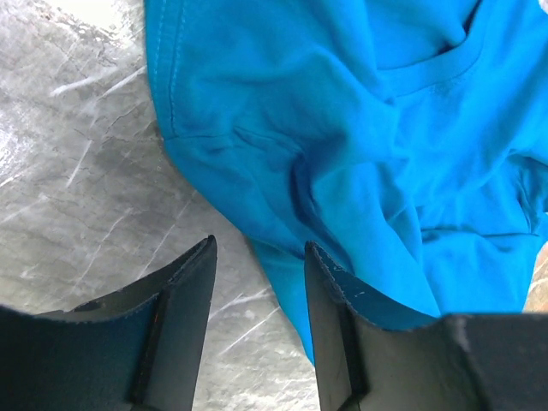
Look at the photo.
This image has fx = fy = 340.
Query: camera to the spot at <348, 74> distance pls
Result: 0.138 meters.
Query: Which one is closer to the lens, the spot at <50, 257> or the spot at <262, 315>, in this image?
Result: The spot at <50, 257>.
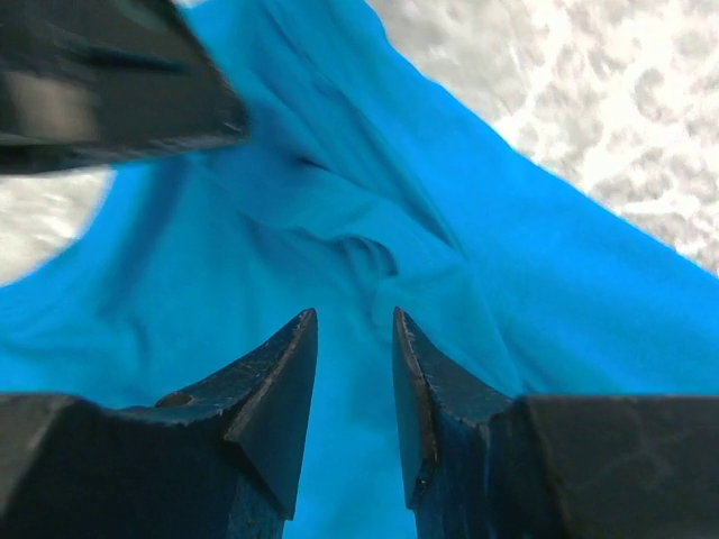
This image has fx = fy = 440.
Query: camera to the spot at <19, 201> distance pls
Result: 0.222 meters.
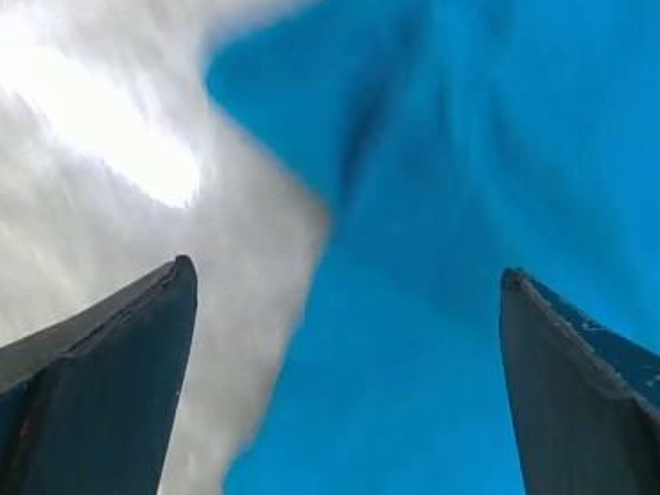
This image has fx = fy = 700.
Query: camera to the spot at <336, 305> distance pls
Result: 0.258 meters.
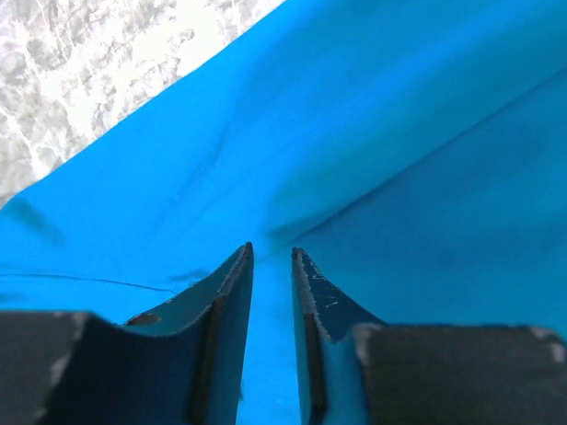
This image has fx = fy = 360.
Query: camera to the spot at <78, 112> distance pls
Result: 0.187 meters.
